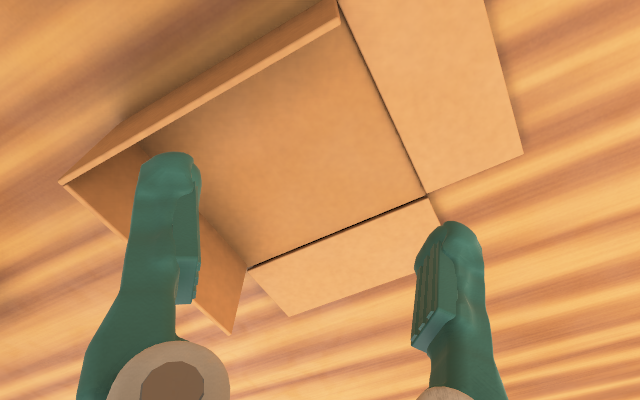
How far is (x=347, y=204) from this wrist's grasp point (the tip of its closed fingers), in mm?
125

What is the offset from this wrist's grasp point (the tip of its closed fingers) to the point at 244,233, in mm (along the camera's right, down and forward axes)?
(-51, 18, 138)

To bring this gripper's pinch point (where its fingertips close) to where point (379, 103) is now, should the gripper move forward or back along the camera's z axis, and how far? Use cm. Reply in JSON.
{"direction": "forward", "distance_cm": 8.4}

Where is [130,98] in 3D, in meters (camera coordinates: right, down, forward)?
(-0.105, -0.056, 0.210)

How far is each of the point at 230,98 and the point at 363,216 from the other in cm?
11.2

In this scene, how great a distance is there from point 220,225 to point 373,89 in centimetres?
13.5

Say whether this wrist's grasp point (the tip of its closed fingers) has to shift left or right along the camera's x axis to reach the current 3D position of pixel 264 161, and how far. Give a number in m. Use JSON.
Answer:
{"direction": "left", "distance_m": 0.032}

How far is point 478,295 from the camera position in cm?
10.3

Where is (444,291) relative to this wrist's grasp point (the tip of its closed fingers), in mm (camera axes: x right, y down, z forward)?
(33, 19, -25)

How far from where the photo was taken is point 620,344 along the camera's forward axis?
0.337 meters

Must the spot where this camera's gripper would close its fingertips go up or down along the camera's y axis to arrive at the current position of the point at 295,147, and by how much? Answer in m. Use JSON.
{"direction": "up", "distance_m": 0.036}

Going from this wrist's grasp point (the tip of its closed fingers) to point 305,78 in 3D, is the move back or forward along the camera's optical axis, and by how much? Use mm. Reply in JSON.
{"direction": "forward", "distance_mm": 76}

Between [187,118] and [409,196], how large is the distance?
0.142m

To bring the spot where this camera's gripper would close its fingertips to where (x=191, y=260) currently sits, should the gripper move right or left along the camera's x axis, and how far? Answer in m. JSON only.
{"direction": "left", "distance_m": 0.027}

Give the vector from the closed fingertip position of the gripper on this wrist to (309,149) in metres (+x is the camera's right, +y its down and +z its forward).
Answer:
(-0.005, -0.034, 0.100)

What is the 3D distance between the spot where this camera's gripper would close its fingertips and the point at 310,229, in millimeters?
136

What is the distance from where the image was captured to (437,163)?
0.739 ft

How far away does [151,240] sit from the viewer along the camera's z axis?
8.4 centimetres

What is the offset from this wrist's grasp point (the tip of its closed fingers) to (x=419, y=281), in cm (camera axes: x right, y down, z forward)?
(3.2, 2.0, -0.7)

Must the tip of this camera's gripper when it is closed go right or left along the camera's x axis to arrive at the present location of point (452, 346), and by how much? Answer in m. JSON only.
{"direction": "right", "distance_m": 0.032}
